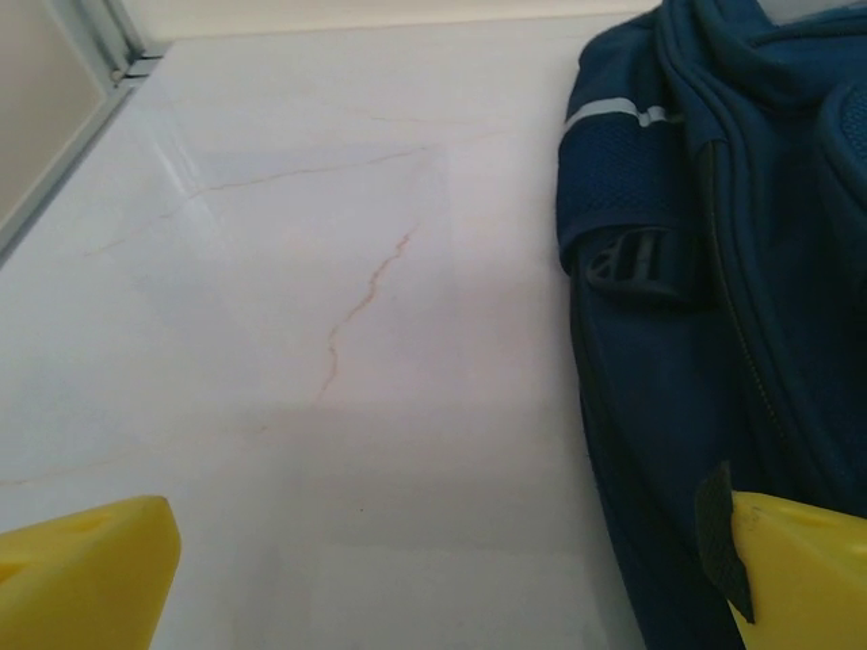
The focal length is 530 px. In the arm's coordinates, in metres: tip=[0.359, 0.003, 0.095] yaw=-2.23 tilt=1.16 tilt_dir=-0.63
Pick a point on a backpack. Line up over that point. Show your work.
Backpack: pixel (732, 271)
Spot straight below the gripper: (464, 615)
Offset right in the picture ~ 0.088 m
Offset up in the picture ~ 0.084 m
Picture right, in the arm's axes = (cos(yaw), sin(yaw)) = (cos(-2.23), sin(-2.23)) = (-0.612, -0.790)
Picture up, in the arm's axes = (-sin(yaw), cos(yaw)) = (0.790, -0.612)
Move = offset right * picture right + offset up * picture up = 0.088 * (-0.612, -0.790) + 0.084 * (0.790, -0.612) = (0.013, -0.121) m
New position = tip + move = (0.359, 0.003) + (0.013, -0.121) = (0.372, -0.118) m
Length of the move = sqrt(0.013**2 + (-0.121)**2) = 0.122 m
Lined up before the move (within 0.02 m)? 0.122 >= 0.02, so no
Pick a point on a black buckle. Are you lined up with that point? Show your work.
Black buckle: pixel (630, 257)
Spot straight below the gripper: (464, 615)
Offset right in the picture ~ 0.064 m
Offset up in the picture ~ 0.107 m
Picture right, in the arm's axes = (cos(yaw), sin(yaw)) = (cos(-2.23), sin(-2.23)) = (-0.612, -0.790)
Picture up, in the arm's axes = (-sin(yaw), cos(yaw)) = (0.790, -0.612)
Move = offset right * picture right + offset up * picture up = 0.064 * (-0.612, -0.790) + 0.107 * (0.790, -0.612) = (0.045, -0.116) m
New position = tip + move = (0.359, 0.003) + (0.045, -0.116) = (0.404, -0.113) m
Length of the move = sqrt(0.045**2 + (-0.116)**2) = 0.124 m
Lined up (within 0.02 m)? 0.124 >= 0.02, so no
